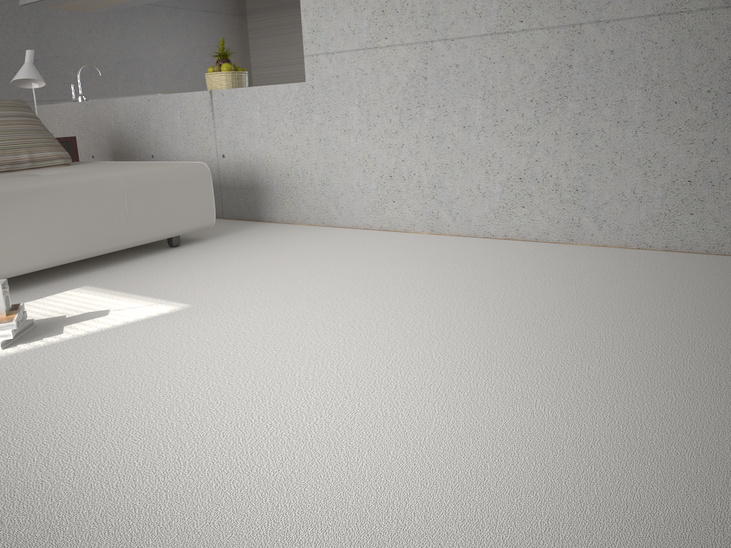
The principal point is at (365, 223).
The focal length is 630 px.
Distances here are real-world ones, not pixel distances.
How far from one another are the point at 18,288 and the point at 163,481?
7.35 ft

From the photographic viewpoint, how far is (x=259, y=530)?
1.26m

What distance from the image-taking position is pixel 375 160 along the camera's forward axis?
4.17 m

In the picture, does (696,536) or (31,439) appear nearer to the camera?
(696,536)

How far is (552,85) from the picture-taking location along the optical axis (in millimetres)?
3450

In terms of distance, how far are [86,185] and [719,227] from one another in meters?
3.30

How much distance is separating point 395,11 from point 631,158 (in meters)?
1.65

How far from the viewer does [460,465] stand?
1.45 meters

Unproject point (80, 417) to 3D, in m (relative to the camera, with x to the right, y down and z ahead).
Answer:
(-0.81, 0.55, 1.79)

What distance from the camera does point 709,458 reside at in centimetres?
142

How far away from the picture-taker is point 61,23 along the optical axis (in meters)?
7.37

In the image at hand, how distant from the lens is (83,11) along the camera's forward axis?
656 cm

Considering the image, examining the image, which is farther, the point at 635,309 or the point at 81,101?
the point at 81,101

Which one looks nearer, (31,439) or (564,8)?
(31,439)

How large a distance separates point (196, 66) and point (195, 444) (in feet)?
27.0

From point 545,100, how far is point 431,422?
92.3 inches

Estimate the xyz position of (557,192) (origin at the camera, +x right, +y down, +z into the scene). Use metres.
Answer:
(1.08, -0.18, 3.54)

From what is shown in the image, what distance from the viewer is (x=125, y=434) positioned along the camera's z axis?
1.67 m

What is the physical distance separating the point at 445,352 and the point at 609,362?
0.52 meters

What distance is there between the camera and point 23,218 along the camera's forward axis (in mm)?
3140

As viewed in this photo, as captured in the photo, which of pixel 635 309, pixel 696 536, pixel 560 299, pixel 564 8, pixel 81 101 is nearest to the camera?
pixel 696 536

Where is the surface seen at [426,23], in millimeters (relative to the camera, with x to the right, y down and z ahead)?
(367, -1201, 3794)

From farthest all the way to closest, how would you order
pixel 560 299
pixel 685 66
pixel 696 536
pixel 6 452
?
pixel 685 66 → pixel 560 299 → pixel 6 452 → pixel 696 536
